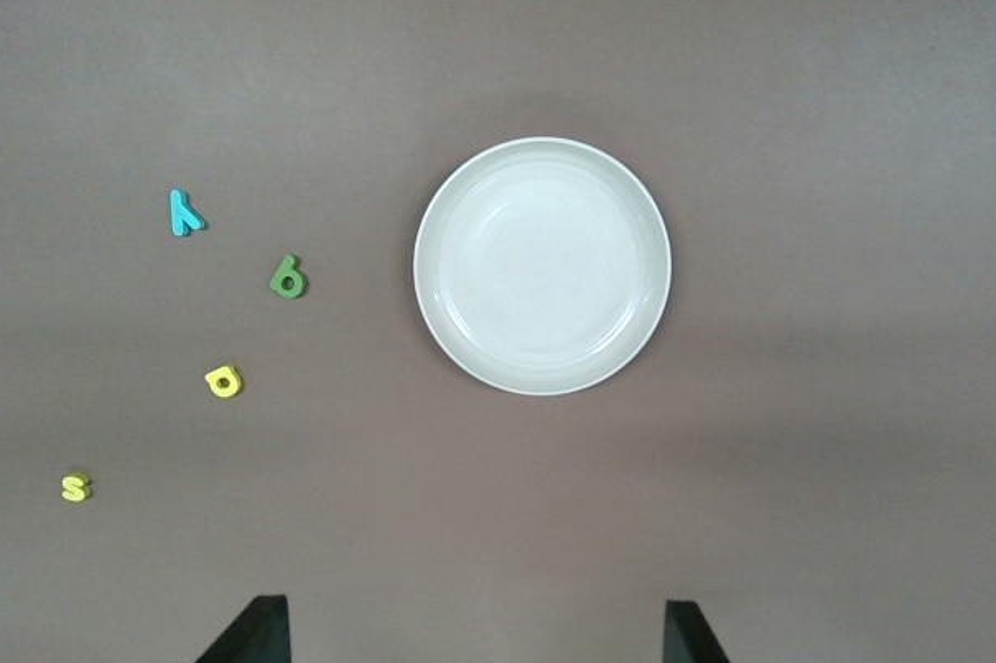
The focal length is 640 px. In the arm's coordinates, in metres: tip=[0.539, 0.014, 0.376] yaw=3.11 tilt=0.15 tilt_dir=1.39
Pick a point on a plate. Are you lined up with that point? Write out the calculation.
Plate: pixel (544, 244)
Spot straight below the gripper: (516, 334)
Error right in the picture ≈ 0.023 m
Error up in the picture ≈ 0.073 m
Picture right, in the arm's axes = (cos(yaw), sin(yaw)) = (cos(3.11), sin(3.11)) = (-1.000, 0.032)
Picture up, in the arm's axes = (-sin(yaw), cos(yaw)) = (-0.032, -1.000)
Move = error right × picture right + error up × picture up = 0.023 × (-1.000, 0.032) + 0.073 × (-0.032, -1.000) = (-0.025, -0.072) m
Goal = tip + move = (0.539, 0.014) + (-0.025, -0.072) = (0.514, -0.058) m
Length of the move = √((-0.025)² + (-0.072)²) = 0.076 m
Lined up (within 0.02 m)? 0.076 ≥ 0.02, so no
